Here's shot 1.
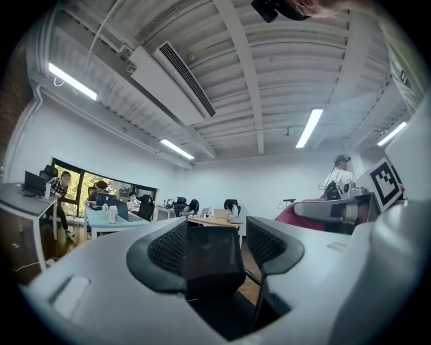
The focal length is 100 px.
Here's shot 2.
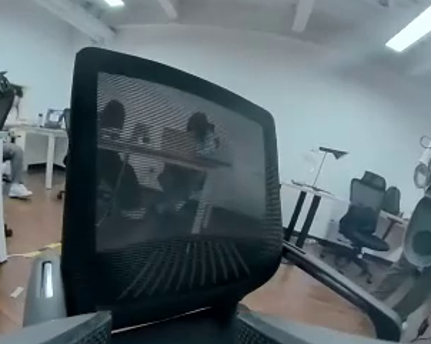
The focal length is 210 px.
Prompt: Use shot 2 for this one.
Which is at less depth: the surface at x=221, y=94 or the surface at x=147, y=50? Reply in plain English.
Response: Looking at the surface at x=221, y=94 and the surface at x=147, y=50, the camera sits closer to the surface at x=221, y=94.

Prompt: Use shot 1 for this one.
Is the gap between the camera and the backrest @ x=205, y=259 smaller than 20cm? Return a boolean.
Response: false

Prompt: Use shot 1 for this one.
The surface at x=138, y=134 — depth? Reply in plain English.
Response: Judging by eye, the surface at x=138, y=134 is 245cm from the camera.

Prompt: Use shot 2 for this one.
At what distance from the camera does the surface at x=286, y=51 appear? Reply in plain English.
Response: The surface at x=286, y=51 sits 271cm from the camera.

